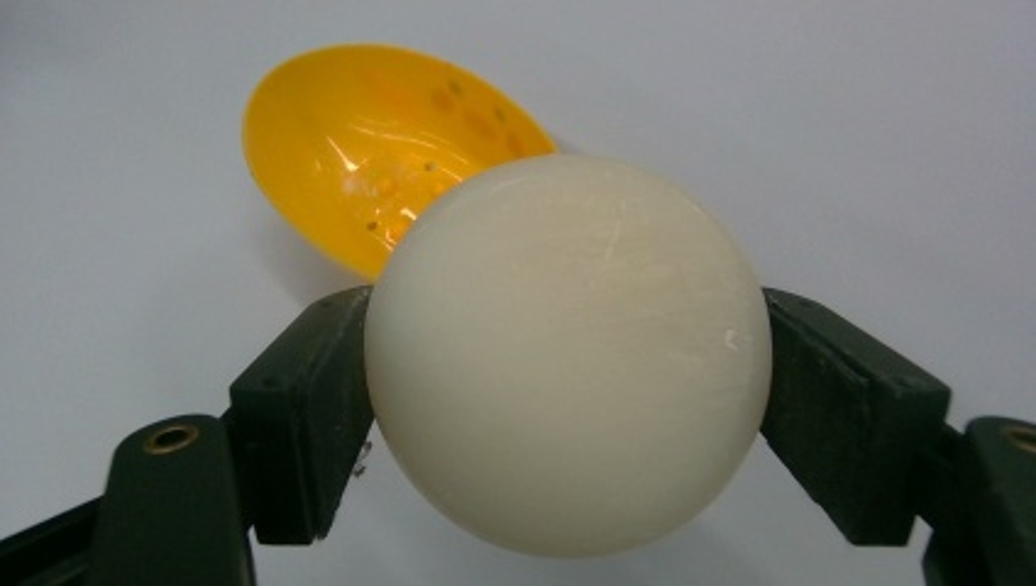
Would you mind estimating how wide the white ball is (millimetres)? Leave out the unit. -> 64
